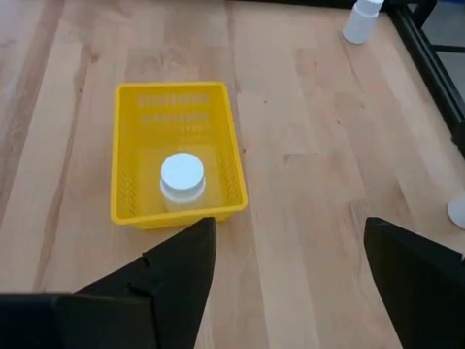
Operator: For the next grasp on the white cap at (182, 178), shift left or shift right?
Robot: left
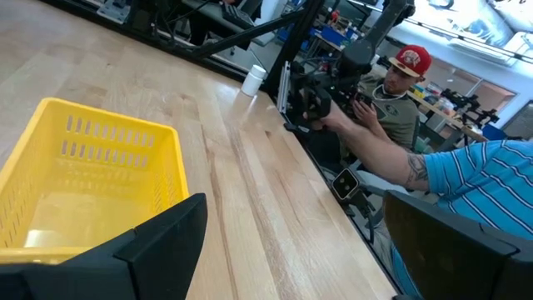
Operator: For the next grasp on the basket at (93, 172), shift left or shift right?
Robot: left
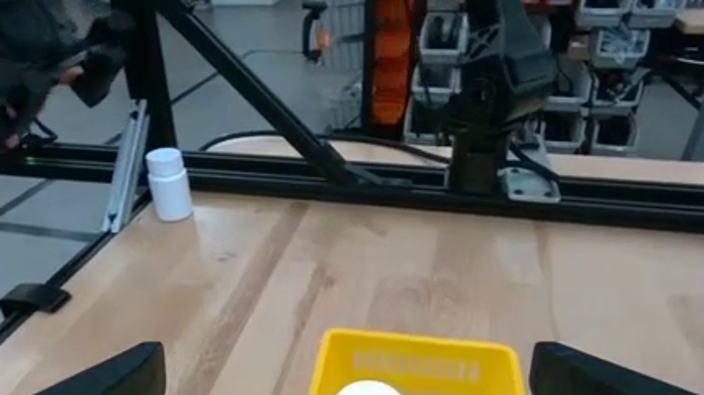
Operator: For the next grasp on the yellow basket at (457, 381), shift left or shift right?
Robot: right
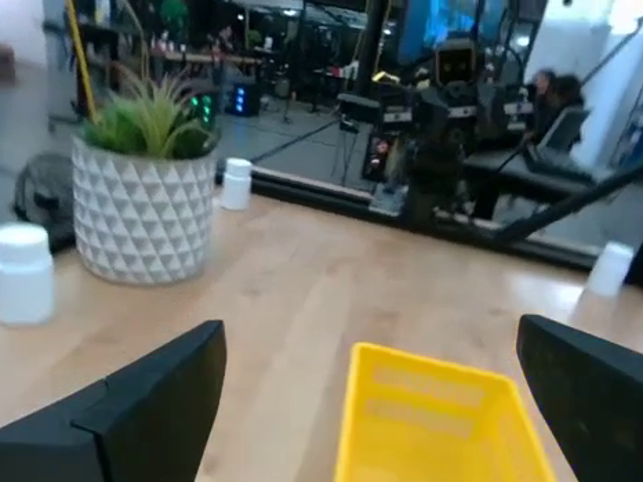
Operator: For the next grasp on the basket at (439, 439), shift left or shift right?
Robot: right
